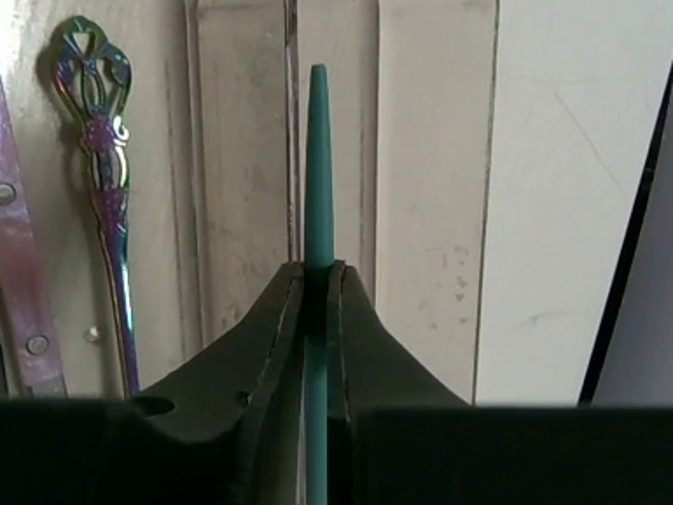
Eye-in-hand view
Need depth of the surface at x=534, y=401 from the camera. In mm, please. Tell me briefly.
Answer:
Maybe 393 millimetres.
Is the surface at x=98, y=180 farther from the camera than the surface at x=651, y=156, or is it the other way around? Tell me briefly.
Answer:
The surface at x=651, y=156 is deeper.
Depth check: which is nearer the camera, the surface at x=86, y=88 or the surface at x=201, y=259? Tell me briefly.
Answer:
Looks like the surface at x=86, y=88.
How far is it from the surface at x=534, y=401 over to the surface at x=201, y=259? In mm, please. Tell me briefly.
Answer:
About 237 millimetres, straight-line.
